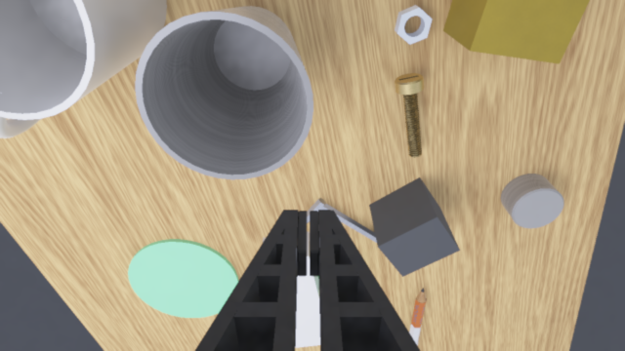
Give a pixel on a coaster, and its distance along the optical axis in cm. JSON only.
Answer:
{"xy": [182, 278], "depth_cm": 36.9}

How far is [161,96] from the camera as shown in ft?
0.634

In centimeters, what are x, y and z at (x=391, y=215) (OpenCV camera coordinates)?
(6.1, 3.1, 29.9)

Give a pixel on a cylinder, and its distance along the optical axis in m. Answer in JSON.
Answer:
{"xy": [531, 201], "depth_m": 0.296}

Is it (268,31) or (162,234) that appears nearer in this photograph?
(268,31)

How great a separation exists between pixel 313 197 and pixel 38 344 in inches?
72.75

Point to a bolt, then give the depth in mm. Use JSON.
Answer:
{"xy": [411, 109], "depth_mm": 268}

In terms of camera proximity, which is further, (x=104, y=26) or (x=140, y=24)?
(x=140, y=24)

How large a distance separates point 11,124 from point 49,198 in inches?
5.15

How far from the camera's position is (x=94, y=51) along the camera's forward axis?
6.53 inches

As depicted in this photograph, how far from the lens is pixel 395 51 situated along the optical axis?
0.853 feet

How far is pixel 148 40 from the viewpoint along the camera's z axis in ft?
0.767

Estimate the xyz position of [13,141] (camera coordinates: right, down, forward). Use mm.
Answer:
(-229, -26, 297)

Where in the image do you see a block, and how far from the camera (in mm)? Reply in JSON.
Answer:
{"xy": [411, 228], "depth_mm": 276}

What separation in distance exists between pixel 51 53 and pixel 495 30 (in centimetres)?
25.9

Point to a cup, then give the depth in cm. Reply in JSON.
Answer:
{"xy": [226, 93], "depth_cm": 25.4}

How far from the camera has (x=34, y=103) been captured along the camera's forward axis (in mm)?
191

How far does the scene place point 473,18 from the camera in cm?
21.0

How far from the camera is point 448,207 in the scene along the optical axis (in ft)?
1.079

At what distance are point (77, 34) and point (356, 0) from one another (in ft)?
0.594

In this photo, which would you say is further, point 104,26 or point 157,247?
point 157,247

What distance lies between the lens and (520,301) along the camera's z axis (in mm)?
392

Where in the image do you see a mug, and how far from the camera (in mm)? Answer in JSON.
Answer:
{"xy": [60, 52], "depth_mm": 244}
